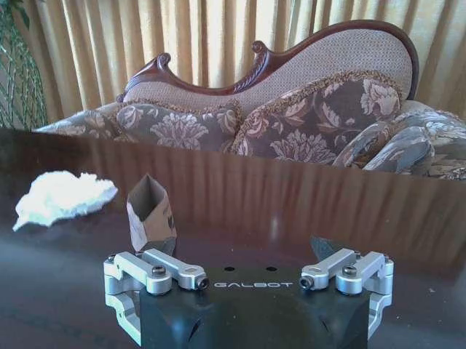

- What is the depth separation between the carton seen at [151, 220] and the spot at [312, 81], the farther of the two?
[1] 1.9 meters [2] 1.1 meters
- [2]
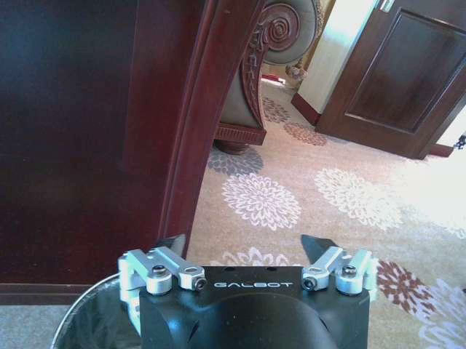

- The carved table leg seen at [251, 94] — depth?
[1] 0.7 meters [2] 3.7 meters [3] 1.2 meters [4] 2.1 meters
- [3]
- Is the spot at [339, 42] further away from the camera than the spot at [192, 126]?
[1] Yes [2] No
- [1]
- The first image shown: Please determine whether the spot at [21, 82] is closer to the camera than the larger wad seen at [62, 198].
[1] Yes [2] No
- [2]
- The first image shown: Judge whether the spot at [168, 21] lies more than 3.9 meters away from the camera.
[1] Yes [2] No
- [2]
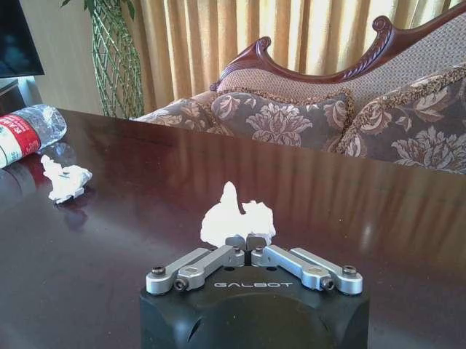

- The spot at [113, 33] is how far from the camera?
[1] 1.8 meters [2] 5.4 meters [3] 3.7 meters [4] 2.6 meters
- [1]
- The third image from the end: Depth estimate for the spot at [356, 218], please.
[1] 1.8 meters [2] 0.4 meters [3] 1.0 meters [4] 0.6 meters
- [2]
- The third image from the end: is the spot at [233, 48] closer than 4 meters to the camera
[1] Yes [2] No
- [1]
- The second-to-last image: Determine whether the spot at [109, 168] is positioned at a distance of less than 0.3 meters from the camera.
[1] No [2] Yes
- [1]
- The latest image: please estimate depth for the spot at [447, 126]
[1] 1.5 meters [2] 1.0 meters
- [2]
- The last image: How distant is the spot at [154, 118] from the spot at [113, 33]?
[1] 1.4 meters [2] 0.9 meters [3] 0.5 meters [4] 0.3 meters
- [2]
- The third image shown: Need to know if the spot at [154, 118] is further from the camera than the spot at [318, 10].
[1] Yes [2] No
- [2]
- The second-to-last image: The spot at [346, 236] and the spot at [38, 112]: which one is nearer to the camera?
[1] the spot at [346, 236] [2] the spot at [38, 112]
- [2]
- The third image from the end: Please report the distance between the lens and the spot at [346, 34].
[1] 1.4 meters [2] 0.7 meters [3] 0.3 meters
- [1]
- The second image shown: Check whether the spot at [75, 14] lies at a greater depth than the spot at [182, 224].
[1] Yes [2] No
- [2]
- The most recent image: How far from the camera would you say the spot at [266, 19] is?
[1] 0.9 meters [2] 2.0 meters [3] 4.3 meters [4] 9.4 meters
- [2]
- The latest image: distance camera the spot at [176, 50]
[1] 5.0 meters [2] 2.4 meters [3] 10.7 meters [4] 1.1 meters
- [2]
